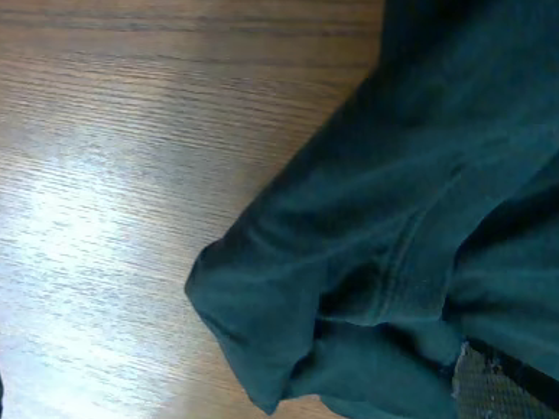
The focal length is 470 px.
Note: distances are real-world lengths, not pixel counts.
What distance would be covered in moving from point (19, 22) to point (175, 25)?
0.06 m

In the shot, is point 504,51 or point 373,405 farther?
point 373,405

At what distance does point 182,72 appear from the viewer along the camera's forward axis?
165mm

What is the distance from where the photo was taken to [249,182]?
0.597 ft

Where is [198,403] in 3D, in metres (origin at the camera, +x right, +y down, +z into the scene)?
(-0.045, 0.108, 0.259)

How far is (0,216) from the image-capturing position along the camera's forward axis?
221mm

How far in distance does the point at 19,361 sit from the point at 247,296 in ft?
0.60

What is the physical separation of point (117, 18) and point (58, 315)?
168 millimetres

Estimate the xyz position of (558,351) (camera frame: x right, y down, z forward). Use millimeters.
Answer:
(104, 53, 187)

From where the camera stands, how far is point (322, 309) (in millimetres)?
195

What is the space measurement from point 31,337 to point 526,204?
263mm

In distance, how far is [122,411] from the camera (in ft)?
0.92

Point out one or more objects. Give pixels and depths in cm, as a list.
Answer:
- clothes [374, 330]: 19.9 cm

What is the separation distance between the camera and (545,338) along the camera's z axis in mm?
185

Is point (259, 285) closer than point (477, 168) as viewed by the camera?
No

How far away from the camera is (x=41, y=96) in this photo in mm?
181

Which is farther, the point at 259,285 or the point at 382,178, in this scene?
the point at 259,285

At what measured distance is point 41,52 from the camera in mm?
172
